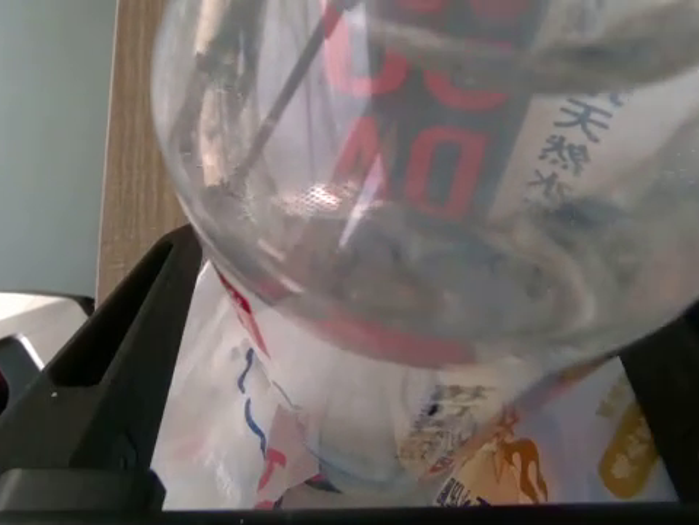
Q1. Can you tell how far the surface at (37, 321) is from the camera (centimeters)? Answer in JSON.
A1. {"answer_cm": 67.0}

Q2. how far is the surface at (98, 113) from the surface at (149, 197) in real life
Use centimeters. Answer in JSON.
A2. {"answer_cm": 88.6}

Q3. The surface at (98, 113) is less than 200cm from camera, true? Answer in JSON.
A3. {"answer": true}

